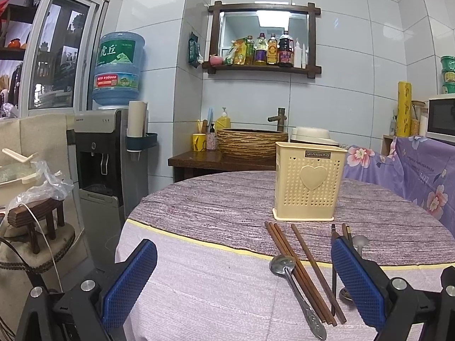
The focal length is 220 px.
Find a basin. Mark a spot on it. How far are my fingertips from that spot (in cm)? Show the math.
Where the fingertips would meet: pixel (243, 233), depth: about 13.1 cm
Basin: pixel (242, 143), depth: about 101.7 cm
Ahead = object depth - fingertip depth = 101.7 - 13.1 = 88.6 cm
Right of the fingertips: about -0.7 cm
Down from the fingertips: about -19.5 cm
Straight-line distance = sqrt(ahead^2 + right^2 + down^2) = sqrt(88.6^2 + (-0.7)^2 + (-19.5)^2) = 90.7 cm
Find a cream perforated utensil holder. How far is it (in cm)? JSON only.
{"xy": [309, 170], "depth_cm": 41.0}
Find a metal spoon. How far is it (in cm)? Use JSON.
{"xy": [281, 264], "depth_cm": 28.3}
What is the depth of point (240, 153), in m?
1.042
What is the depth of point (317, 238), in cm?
37.2
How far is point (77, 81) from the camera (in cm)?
84.5
